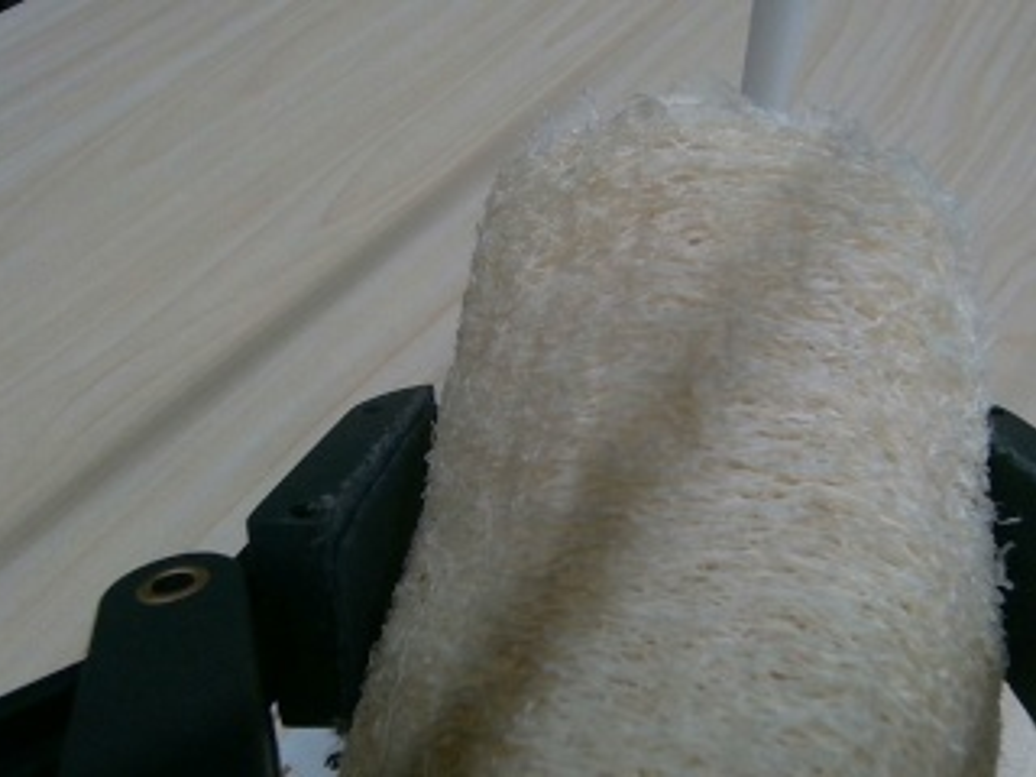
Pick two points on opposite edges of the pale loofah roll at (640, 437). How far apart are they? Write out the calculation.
Physical size ≈ 5.9 cm
Endpoints: (438, 437), (985, 437)
Size in pixels = 985 - 438 = 547 px
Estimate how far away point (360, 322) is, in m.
0.182
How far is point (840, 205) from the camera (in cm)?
7.2
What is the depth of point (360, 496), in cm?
7.2
